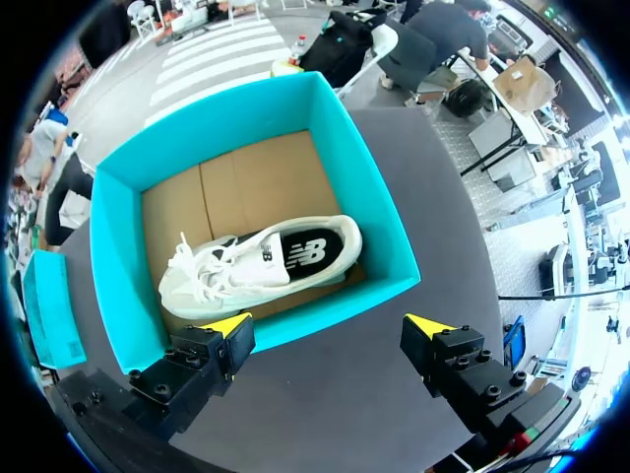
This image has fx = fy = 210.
[request] distance the spot at pixel (321, 166) and the spot at pixel (286, 143)
Use millimeters.
[reply] 76 millimetres
[request] distance the spot at pixel (168, 237) and the spot at pixel (196, 106)
Use millimeters.
[reply] 214 millimetres
[request] distance the spot at pixel (480, 181) and the spot at pixel (385, 109)
Use millimeters.
[reply] 1611 millimetres
[request] distance from camera to the spot at pixel (286, 143) in millimeters?
[reply] 333 millimetres
[request] The spot at pixel (385, 109) vs the spot at pixel (196, 106): is the first one nearer the camera?
[reply] No
